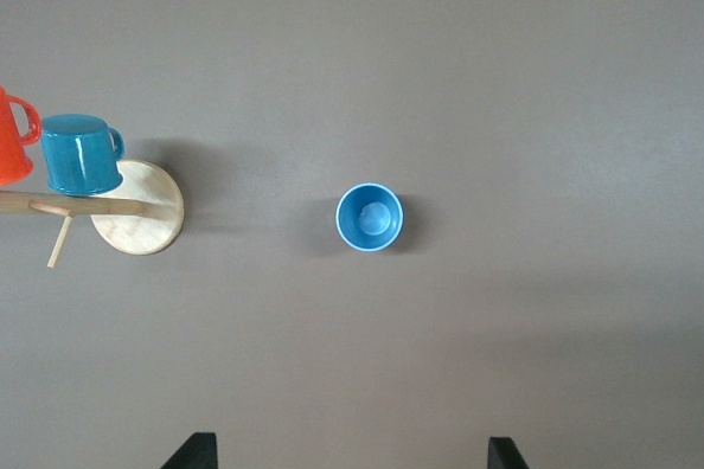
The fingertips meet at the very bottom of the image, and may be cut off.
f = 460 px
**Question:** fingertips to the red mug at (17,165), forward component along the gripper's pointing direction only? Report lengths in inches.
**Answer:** I'd say 9.4in.

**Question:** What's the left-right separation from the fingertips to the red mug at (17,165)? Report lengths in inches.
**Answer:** 11.9in left to line up with the red mug at (17,165).

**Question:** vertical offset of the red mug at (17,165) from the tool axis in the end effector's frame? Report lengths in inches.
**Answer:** The gripper's vertical error to the red mug at (17,165), expressed in its own frame, is 5.8in up.

